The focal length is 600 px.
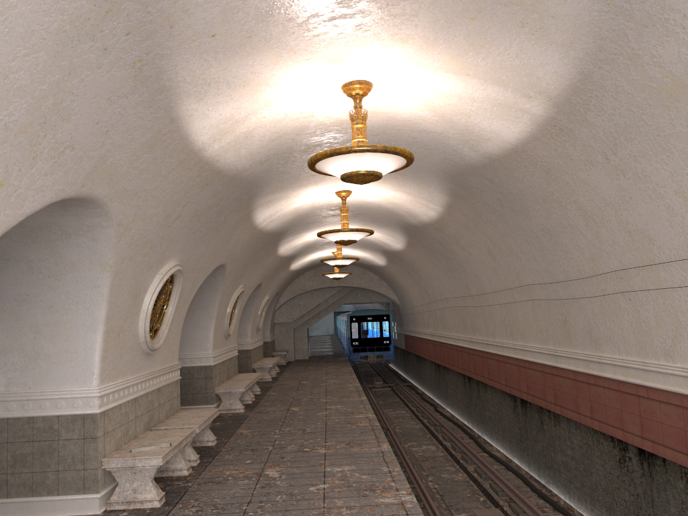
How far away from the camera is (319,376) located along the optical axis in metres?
18.6

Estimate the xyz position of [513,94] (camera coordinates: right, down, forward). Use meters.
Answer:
(1.50, -1.44, 5.26)

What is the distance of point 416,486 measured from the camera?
9472mm

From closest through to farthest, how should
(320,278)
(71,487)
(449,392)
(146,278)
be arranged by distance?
1. (71,487)
2. (146,278)
3. (449,392)
4. (320,278)

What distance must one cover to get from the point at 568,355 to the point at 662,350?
89.6 inches

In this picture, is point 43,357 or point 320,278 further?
point 320,278

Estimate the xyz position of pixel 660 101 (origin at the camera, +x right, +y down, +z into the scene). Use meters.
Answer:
(2.22, -1.10, 4.18)

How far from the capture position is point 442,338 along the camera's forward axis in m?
16.9

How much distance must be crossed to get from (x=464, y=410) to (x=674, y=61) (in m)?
12.4

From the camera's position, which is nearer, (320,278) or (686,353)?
(686,353)

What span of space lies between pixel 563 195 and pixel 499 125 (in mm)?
1116

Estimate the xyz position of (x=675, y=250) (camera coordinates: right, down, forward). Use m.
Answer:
(2.87, -0.07, 5.15)

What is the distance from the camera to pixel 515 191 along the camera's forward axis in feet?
23.9

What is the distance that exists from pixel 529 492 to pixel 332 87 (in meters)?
7.01

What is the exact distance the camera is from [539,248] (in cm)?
796

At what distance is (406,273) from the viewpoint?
18.6 m

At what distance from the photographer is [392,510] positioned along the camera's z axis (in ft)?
18.3

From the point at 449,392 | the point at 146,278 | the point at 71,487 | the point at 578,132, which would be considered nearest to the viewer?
the point at 578,132

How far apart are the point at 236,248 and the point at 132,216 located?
510 cm

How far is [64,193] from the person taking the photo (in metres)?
4.28

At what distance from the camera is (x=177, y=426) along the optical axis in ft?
25.4

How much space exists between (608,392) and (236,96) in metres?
5.32

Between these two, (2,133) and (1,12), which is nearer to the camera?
(1,12)
